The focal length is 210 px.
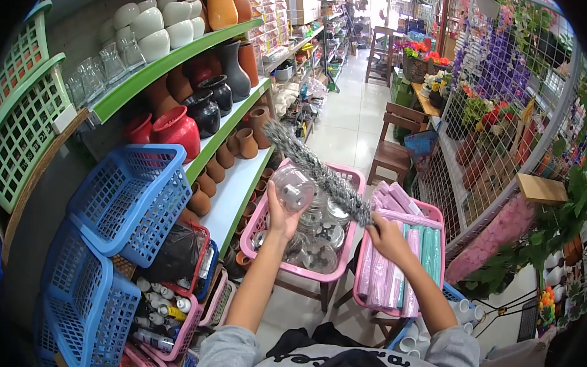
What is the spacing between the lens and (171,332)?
19.46 inches

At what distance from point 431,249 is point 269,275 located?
0.562 m

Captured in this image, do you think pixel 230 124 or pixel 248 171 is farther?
pixel 248 171

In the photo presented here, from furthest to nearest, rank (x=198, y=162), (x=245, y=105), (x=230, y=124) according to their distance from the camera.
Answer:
(x=245, y=105), (x=230, y=124), (x=198, y=162)

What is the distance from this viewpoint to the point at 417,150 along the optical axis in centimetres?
124.6

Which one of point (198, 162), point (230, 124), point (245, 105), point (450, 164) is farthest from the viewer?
point (450, 164)

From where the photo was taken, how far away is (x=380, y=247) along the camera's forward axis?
373 mm

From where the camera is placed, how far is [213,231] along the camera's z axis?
2.935ft

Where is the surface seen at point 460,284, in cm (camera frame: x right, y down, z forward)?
(89.7, 53.7, 73.6)

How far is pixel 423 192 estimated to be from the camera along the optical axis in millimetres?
1378

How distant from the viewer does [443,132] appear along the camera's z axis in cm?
110.4

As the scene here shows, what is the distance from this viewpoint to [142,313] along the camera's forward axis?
51.5cm

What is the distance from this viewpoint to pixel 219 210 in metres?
0.983

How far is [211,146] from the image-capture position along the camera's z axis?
2.262 ft

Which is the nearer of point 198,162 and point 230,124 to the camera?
point 198,162

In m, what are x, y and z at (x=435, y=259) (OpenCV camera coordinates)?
(0.497, 0.265, 0.561)

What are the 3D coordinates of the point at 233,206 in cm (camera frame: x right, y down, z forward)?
(-29.7, 11.4, 99.4)

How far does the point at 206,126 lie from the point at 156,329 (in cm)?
80.2

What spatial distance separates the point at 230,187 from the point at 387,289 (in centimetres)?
89.2

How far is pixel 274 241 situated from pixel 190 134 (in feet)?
1.356

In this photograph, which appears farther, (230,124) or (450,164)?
(450,164)

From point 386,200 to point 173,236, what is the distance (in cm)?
74.6

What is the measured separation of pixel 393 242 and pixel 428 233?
391 millimetres
